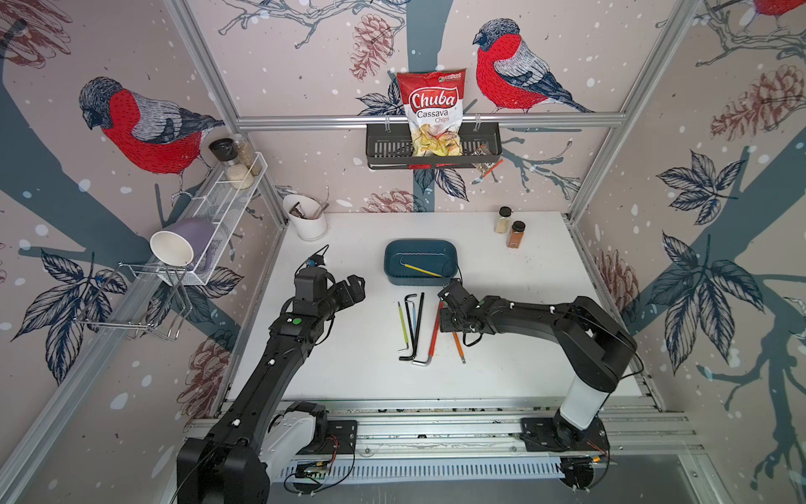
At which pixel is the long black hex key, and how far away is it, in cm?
(422, 295), 100.2 cm
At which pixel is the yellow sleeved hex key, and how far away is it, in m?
(400, 258), 1.092 m
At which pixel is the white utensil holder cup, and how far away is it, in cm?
(310, 224), 112.2 cm
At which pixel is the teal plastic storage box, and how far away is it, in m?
(413, 262), 1.112 m
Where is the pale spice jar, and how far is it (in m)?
(502, 226), 1.159 m
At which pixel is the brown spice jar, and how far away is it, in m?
(514, 241), 1.101 m
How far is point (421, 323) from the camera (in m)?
0.948
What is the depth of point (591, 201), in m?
1.168
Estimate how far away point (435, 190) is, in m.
1.206
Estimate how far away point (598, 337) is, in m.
0.503
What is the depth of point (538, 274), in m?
1.071
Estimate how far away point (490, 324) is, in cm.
64.8
